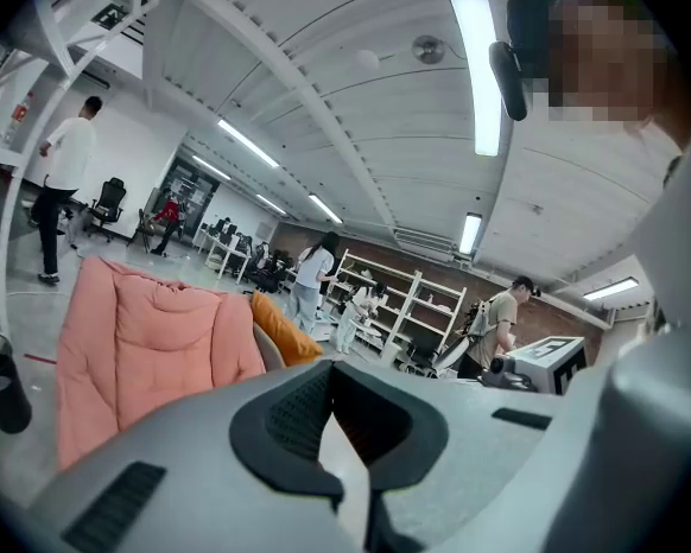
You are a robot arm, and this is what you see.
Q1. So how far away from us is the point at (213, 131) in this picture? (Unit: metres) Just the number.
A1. 2.51

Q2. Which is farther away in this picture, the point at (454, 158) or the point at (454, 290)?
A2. point at (454, 290)

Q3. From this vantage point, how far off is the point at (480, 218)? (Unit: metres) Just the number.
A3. 1.94

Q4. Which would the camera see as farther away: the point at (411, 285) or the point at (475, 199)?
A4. point at (411, 285)

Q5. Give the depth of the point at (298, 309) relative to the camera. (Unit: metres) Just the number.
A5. 2.14

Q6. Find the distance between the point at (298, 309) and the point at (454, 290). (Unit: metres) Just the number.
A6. 3.44

